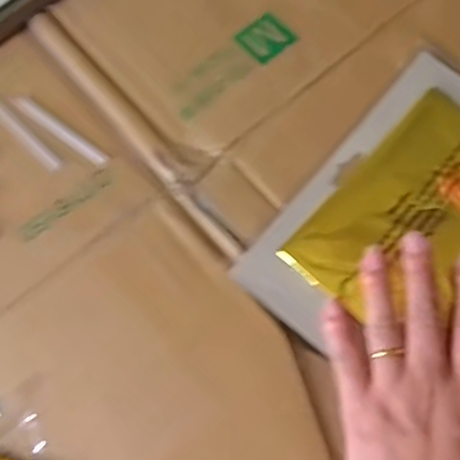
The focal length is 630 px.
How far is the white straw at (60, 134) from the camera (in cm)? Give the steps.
Edges: (14, 98), (104, 164)
Actual size ≈ 7.3 cm
Apparent size = √((104 - 14)² + (164 - 98)²) = 112 px
Distance from the camera = focal length · actual size / apparent size = 630 · 7.3 / 112 = 41.1 cm
